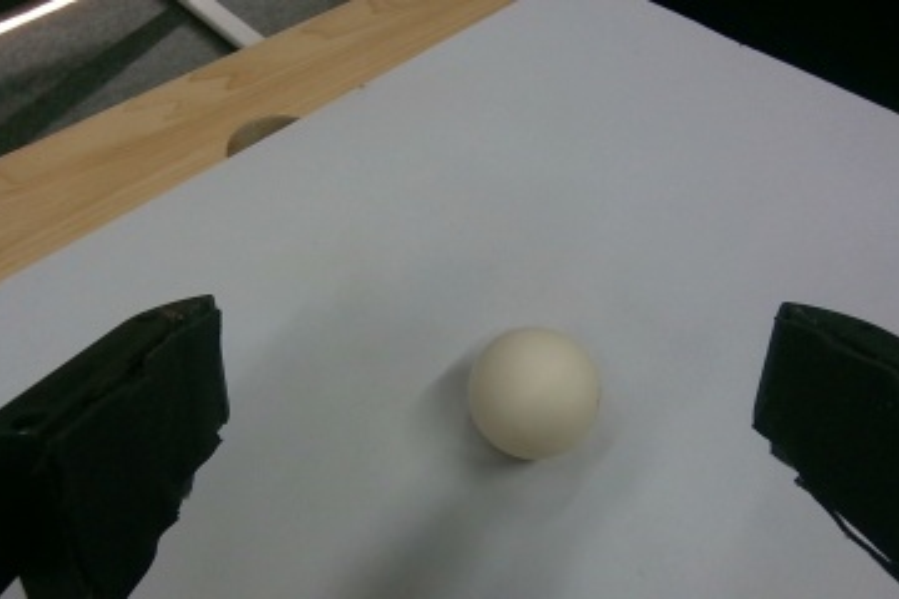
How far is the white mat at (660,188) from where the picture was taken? 25.4 cm
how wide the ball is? 3.9 cm
